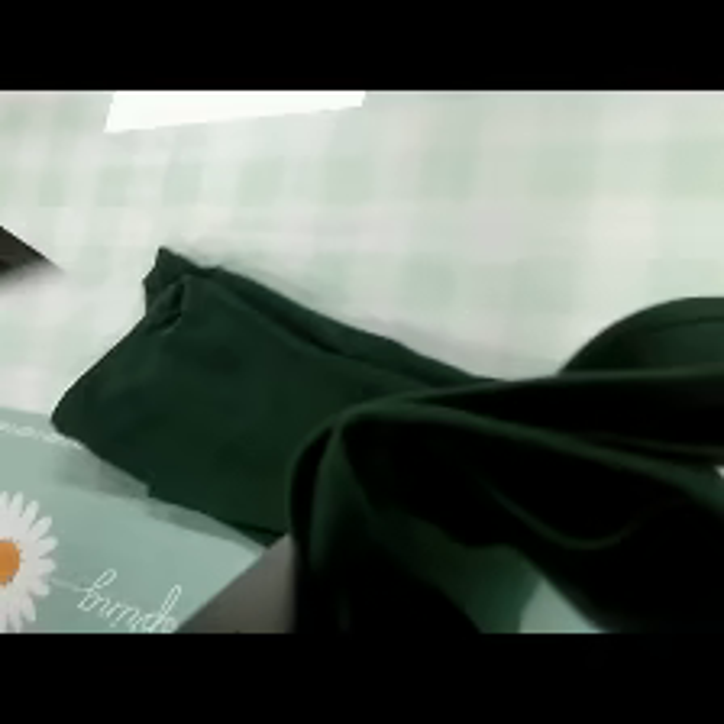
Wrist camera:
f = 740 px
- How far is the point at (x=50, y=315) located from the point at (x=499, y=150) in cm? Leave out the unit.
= 41.1
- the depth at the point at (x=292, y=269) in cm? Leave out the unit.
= 55.3
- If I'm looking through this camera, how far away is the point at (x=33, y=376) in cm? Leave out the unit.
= 66.5
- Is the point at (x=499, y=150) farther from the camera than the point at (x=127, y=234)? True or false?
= false
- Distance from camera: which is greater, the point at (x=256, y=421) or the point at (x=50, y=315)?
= point at (x=50, y=315)
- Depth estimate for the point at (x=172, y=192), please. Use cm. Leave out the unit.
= 62.9
